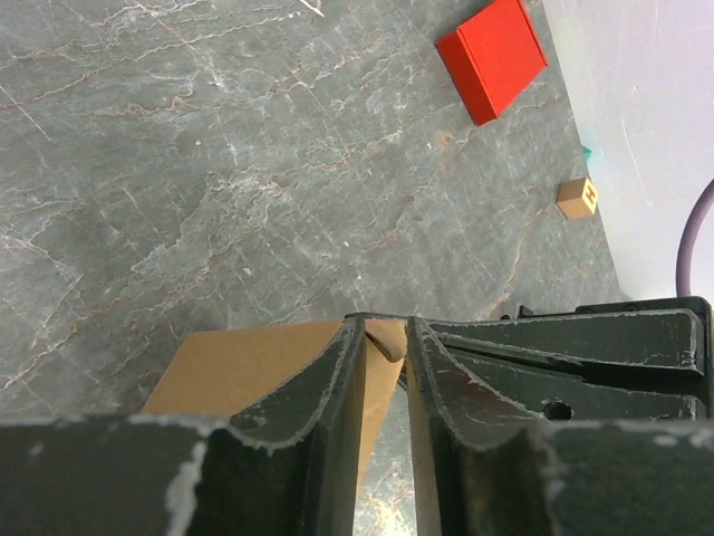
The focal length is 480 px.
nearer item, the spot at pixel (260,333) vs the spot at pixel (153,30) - The spot at pixel (260,333).
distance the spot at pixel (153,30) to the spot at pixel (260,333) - 6.8 inches.
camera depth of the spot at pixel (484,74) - 15.9 inches.
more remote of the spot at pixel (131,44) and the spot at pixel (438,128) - The spot at pixel (438,128).
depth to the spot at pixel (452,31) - 15.3 inches.
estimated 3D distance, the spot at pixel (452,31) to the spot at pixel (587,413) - 13.2 inches.
